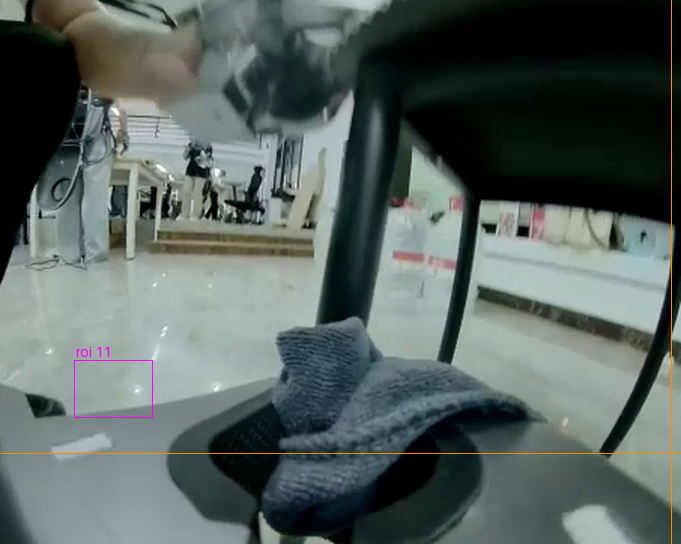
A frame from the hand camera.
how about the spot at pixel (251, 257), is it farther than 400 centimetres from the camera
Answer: No
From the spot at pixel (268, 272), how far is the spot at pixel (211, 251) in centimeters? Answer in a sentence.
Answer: It comes to 93.0 centimetres.
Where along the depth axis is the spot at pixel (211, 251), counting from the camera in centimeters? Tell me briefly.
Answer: Around 200.4 centimetres.
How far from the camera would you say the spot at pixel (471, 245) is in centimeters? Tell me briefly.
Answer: Roughly 35.0 centimetres from the viewpoint.
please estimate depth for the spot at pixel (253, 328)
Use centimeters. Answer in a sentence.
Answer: That's 65.9 centimetres.
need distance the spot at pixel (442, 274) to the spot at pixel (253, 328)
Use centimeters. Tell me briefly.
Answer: Close to 85.4 centimetres.
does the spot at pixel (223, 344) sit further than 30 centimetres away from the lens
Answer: Yes
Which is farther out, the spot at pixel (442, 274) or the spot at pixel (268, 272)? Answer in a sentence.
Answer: My answer is the spot at pixel (268, 272).
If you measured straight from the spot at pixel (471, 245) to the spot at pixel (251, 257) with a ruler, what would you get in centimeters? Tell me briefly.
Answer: Just about 201.6 centimetres.
